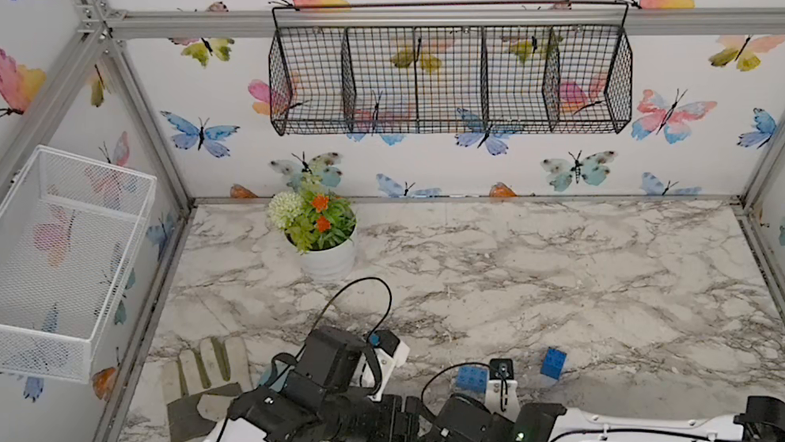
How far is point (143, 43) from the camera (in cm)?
99.2
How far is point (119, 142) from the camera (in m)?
1.046
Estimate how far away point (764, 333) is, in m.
1.029
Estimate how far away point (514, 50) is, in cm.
96.9
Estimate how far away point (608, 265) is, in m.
1.134
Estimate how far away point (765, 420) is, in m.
0.475
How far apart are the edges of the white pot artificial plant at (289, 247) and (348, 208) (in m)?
0.115
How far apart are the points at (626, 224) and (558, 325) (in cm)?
29.0
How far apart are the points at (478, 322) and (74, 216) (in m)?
0.672
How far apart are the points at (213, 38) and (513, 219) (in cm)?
63.6
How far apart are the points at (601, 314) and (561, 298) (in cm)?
7.5
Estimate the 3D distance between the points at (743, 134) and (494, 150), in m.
0.480
